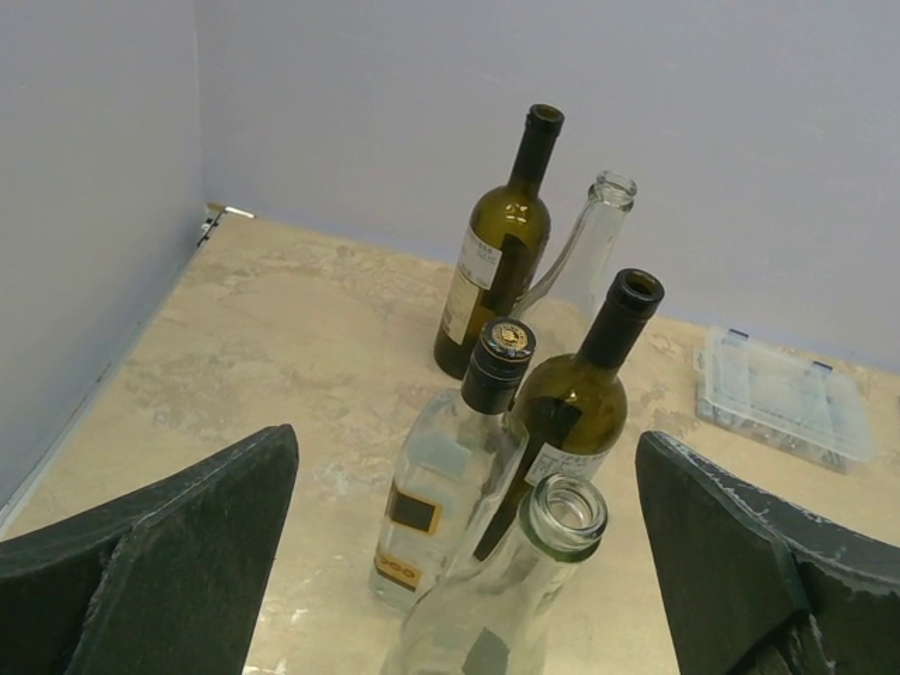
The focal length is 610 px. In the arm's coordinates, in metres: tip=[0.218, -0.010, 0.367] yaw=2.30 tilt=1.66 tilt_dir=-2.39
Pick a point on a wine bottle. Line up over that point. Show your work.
Wine bottle: pixel (506, 238)
Where the gripper would land: below the image
Offset right in the image ≈ 0.061 m
Offset up in the image ≈ 0.363 m
Image right, in the arm's axes = (cos(yaw), sin(yaw)) = (cos(2.30), sin(2.30)) = (-0.666, 0.746)
Image up, in the arm's axes = (-sin(yaw), cos(yaw)) = (-0.746, -0.666)
Move = offset right × image right + offset up × image up = 0.061 × (-0.666, 0.746) + 0.363 × (-0.746, -0.666) = (-0.311, -0.196) m
New position = tip + move = (0.218, -0.010) + (-0.311, -0.196) = (-0.093, -0.206) m
Distance to move = √((-0.311)² + (-0.196)²) = 0.368 m
Already lined up (within 0.02 m)? 0.368 ≥ 0.02, so no
